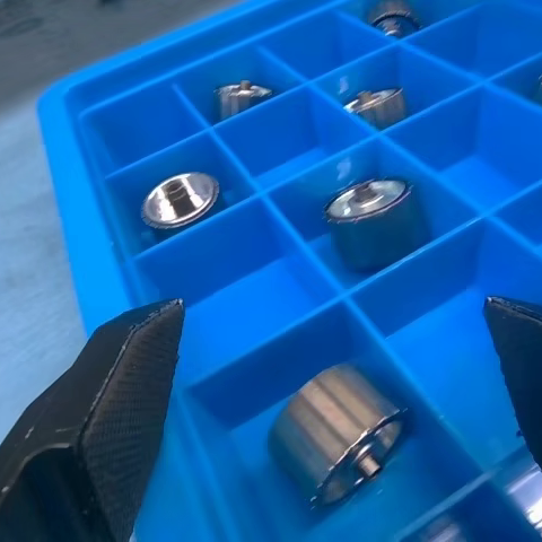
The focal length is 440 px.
<question>Can I get the width of the metal roller at (339,434)?
1: 5.9 cm
2: 0.9 cm
3: 1.7 cm
4: 3.1 cm</question>
<answer>4: 3.1 cm</answer>
